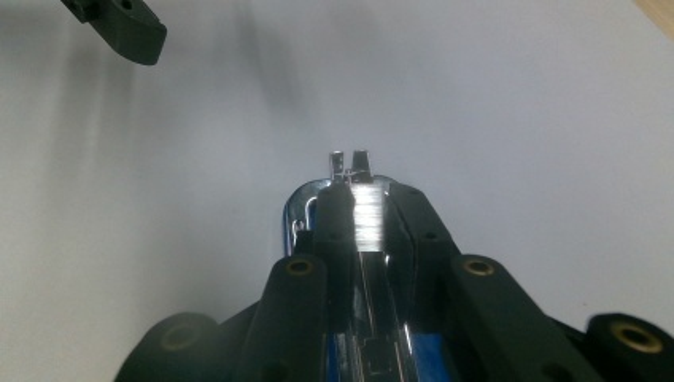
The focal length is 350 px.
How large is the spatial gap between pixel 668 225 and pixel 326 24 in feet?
0.718

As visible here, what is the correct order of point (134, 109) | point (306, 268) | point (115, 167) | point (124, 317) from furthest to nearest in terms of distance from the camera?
1. point (134, 109)
2. point (115, 167)
3. point (124, 317)
4. point (306, 268)

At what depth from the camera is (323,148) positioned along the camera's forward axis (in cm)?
18.0

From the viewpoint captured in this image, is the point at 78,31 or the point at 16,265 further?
the point at 78,31

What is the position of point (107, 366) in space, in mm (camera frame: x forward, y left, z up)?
(129, 86, -66)

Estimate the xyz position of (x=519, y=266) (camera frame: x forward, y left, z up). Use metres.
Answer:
(0.148, -0.078, -0.033)

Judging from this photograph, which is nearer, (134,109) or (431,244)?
(431,244)

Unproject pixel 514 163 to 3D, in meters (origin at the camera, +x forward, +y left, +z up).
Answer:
(0.176, -0.091, 0.014)

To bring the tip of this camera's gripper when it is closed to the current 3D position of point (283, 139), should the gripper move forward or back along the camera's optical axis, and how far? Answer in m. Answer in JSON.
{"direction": "forward", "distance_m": 0.072}

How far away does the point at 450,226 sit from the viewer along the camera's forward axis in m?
0.158

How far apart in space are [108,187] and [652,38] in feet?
1.111

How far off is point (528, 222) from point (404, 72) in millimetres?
111

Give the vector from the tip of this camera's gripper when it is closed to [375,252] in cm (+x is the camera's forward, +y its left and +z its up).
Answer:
(-2.3, -0.1, -0.9)

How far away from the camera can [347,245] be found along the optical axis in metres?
0.075

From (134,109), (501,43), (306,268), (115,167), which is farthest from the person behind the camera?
(501,43)

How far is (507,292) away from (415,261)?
18 millimetres

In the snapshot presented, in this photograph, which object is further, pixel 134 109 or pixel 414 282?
pixel 134 109

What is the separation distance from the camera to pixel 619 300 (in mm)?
140

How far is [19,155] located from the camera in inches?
7.07

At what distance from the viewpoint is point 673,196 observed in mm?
165

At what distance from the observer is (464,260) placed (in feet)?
0.230

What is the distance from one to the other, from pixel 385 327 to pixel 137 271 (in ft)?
0.383

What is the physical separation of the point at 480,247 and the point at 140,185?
164 mm

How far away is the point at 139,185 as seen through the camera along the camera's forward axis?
17.0 centimetres

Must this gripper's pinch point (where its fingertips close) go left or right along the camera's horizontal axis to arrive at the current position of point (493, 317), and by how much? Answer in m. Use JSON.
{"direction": "right", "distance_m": 0.016}

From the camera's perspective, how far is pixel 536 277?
145 mm

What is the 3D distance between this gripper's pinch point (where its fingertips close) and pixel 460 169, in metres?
0.083
